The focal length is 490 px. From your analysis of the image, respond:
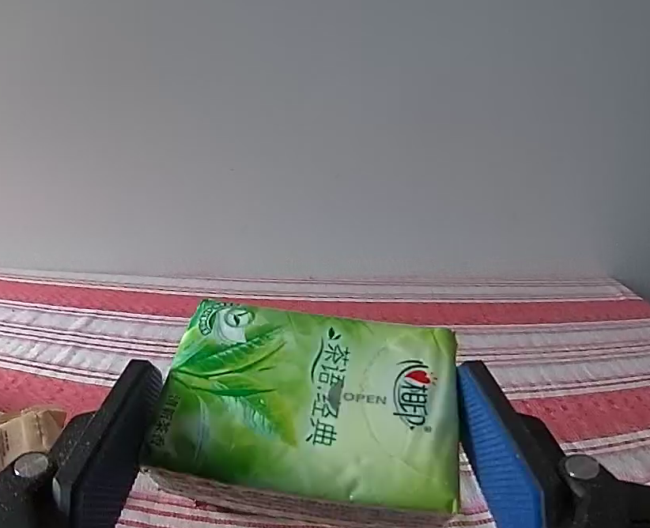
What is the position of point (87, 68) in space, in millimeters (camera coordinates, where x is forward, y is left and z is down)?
(431, 245, -201)

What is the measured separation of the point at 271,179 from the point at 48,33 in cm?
29.4

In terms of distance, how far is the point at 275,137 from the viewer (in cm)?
46.7

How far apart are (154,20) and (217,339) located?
0.424 meters

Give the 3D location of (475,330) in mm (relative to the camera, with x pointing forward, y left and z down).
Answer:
(408, -131, 59)

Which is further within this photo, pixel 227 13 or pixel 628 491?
pixel 227 13

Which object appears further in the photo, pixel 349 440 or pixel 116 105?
pixel 116 105

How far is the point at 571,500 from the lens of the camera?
68 millimetres

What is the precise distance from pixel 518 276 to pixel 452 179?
0.466 ft

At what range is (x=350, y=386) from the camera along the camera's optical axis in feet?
0.354

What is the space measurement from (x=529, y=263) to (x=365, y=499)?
49.2 centimetres

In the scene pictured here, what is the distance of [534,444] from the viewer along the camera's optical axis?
0.266 ft

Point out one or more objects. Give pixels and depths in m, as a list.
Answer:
- tan wrapper (26, 424): 0.219 m
- cloth (535, 382): 0.323 m
- green tissue pack (315, 405): 0.104 m

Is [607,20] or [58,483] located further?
[607,20]

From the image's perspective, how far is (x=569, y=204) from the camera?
1.659 feet

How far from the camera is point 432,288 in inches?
19.59

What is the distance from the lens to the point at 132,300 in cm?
43.8

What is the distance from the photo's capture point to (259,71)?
0.445 meters
